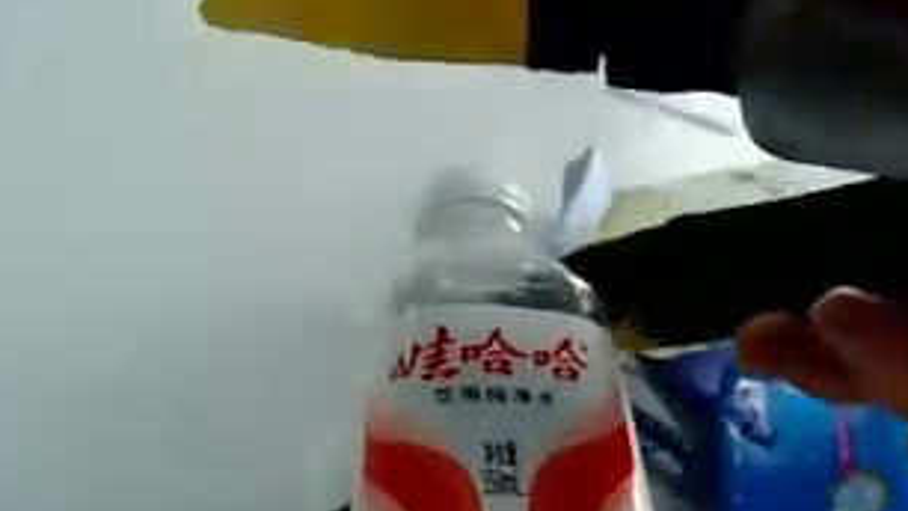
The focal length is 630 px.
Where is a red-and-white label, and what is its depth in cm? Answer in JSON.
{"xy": [499, 444], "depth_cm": 9.9}
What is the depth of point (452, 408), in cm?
10.2
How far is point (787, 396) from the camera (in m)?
0.192
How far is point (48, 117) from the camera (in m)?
0.205
